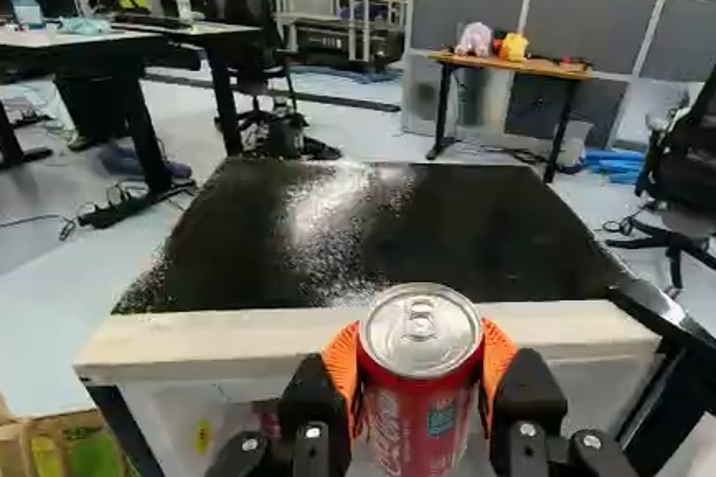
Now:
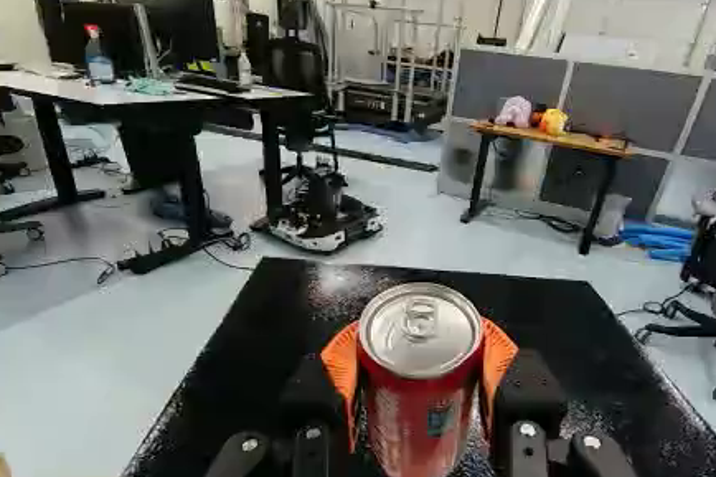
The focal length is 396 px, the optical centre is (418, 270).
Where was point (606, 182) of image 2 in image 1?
[567, 108]
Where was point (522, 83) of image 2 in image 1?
[480, 7]
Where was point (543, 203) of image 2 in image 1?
[507, 136]
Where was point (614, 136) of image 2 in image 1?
[574, 59]
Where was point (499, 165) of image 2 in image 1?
[462, 99]
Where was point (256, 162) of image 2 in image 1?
[209, 111]
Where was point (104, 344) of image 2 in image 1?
[78, 295]
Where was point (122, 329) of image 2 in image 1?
[94, 281]
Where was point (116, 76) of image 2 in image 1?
[45, 20]
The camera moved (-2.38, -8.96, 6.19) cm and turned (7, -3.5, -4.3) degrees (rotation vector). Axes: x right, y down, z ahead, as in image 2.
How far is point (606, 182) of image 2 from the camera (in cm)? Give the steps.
In image 1: (567, 108)
Lens distortion: small
Without the rotation = (567, 108) rotated by (-7, 3.5, 4.3) degrees = (599, 171)
Parallax in y = 171 - 182 = -11 px
Pixels from centre = 171 - 270 = -99 px
Depth = (focal length * move down - pixels from centre * move ahead) / parallax = (396 * (-8.96) - (-99) * 6.19) / (-11) = (-3548.16 - (-612.81)) / (-11) = -2935.35 / (-11) = 266.8 cm
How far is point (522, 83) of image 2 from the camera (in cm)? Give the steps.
In image 1: (480, 7)
Lens distortion: small
Without the rotation = (480, 7) rotated by (-7, 3.5, 4.3) degrees = (517, 75)
Parallax in y = 75 - 83 = -8 px, too small to triangulate
Estimated depth ~ 288.8 cm
